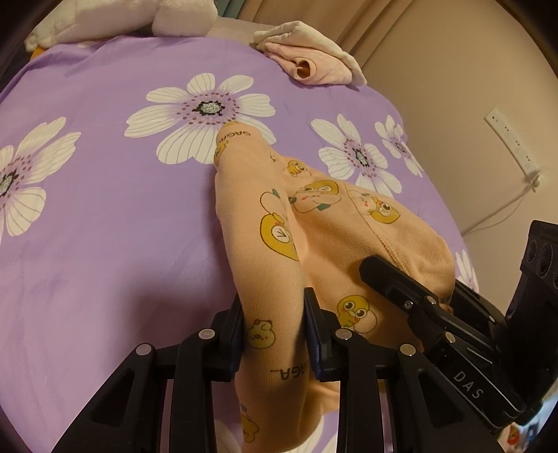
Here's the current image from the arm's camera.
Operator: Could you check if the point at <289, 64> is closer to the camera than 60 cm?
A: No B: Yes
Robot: B
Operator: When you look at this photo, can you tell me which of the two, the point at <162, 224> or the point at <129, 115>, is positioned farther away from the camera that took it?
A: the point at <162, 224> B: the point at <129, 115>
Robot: B
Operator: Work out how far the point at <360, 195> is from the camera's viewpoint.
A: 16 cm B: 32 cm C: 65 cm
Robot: A
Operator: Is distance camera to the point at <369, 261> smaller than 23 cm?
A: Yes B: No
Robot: A
